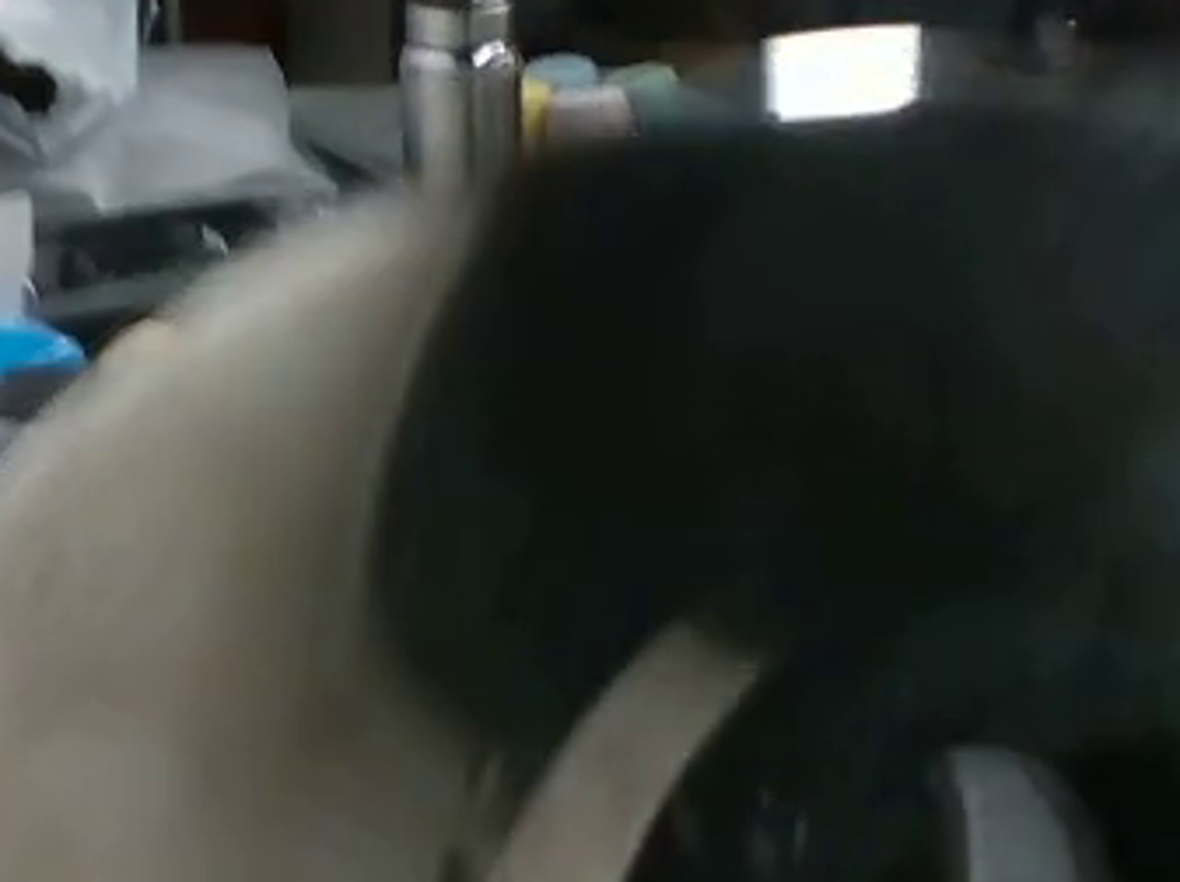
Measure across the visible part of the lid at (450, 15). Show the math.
Real size: about 8.8 cm
Edges: (407, 15), (509, 15)
Size in the image = 509 - 407 = 102 px
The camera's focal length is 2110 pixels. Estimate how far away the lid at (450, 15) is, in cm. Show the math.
Distance from the camera = focal length * real size / size in the image = 2110 * 8.8 / 102 = 182.0 cm
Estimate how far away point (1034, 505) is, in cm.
14.2
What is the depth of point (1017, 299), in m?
0.144
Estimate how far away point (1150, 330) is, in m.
0.144
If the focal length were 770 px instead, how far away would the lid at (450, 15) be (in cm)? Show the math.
Distance from the camera = focal length * real size / size in the image = 770 * 8.8 / 102 = 66.4 cm
